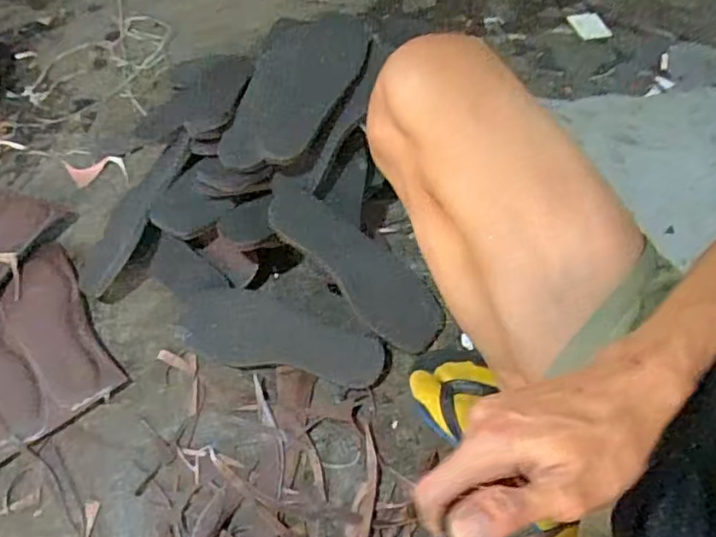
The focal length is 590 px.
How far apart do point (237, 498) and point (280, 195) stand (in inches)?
14.49

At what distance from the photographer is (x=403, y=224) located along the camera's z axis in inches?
33.94

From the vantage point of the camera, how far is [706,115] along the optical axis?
0.970 metres

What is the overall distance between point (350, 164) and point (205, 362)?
0.325 m

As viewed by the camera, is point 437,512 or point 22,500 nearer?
point 437,512

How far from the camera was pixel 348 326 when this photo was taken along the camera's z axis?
2.487 ft

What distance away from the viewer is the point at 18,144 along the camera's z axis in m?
1.011

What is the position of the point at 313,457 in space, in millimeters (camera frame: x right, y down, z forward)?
(-51, 217, 672)

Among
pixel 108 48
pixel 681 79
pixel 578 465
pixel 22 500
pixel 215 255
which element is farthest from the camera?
pixel 108 48

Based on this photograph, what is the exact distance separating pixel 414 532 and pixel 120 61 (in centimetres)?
100.3

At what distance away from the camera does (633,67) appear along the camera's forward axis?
106.7cm

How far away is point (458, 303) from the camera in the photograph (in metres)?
0.516

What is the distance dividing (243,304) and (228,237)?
0.093 metres

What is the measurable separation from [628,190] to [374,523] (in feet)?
1.983

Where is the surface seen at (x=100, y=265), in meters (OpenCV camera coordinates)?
(-0.364, -0.004, 0.829)

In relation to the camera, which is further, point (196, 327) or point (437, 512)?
point (196, 327)

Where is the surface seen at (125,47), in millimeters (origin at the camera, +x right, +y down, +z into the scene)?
(-464, -440, 1169)

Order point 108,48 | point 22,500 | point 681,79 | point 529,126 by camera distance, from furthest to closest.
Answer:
1. point 108,48
2. point 681,79
3. point 22,500
4. point 529,126

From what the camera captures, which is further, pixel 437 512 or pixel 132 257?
pixel 132 257

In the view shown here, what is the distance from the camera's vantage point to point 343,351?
74.0 cm

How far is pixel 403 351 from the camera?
0.736 metres

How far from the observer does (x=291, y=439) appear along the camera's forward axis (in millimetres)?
682

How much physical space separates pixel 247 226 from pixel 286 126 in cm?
14.6
